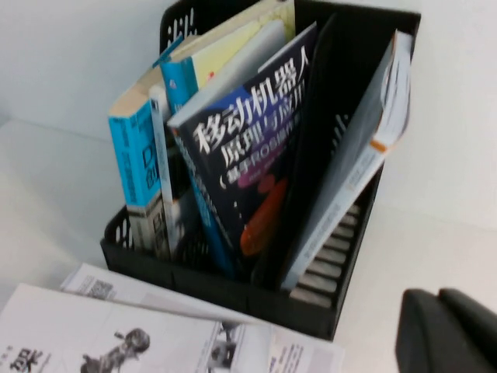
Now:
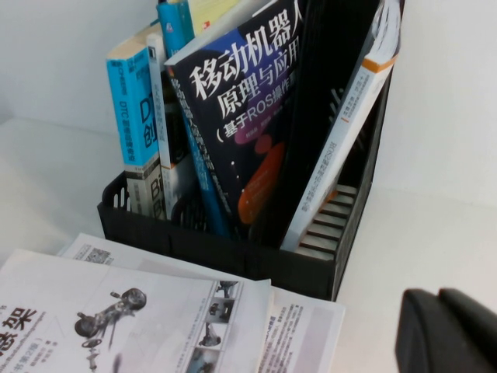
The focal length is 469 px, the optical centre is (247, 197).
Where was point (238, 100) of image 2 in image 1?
[241, 148]
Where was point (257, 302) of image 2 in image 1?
[257, 350]
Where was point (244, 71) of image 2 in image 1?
[248, 121]
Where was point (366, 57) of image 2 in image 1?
[374, 138]
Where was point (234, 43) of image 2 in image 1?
[238, 98]
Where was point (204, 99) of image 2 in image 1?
[207, 152]
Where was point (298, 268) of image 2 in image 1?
[297, 314]
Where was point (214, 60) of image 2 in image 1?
[218, 115]
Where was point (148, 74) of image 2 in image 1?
[151, 124]
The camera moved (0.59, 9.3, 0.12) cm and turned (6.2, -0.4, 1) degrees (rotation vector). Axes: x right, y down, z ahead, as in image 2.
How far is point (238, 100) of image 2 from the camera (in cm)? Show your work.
In image 1: (241, 148)
Lens distortion: small
Without the rotation = (241, 148) rotated by (-6.2, 0.4, -1) degrees = (244, 199)
Shift in y = 199 − 100 = 99 px
Pixels from centre = 199 − 197 = 2 px
Depth = (focal length × move down − pixels from centre × move ahead) ÷ shift = (469 × 9.3 − 2 × 0.12) ÷ 99 = (4361.7 − 0.24) ÷ 99 = 4361.46 ÷ 99 = 44.1 cm
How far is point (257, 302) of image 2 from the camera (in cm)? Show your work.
In image 1: (257, 350)
Lens distortion: small
Without the rotation = (257, 350) rotated by (-6.2, 0.4, -1) degrees = (264, 408)
Shift in y = 408 − 302 = 106 px
Pixels from centre = 408 − 197 = 211 px
Depth = (focal length × move down − pixels from centre × move ahead) ÷ shift = (469 × 9.3 − 211 × 0.12) ÷ 106 = (4361.7 − 25.32) ÷ 106 = 4336.38 ÷ 106 = 40.9 cm
